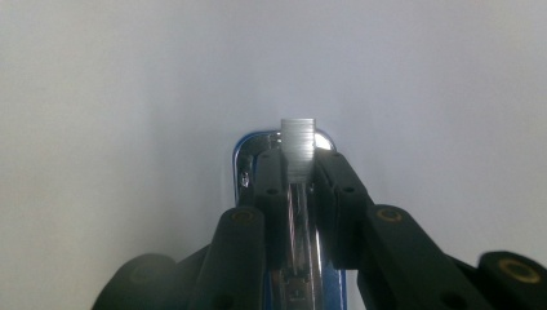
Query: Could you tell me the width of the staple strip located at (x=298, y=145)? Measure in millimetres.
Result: roughly 11 millimetres
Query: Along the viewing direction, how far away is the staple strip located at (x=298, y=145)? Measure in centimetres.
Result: roughly 9.9 centimetres
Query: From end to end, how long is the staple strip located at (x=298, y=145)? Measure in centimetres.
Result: roughly 2.3 centimetres
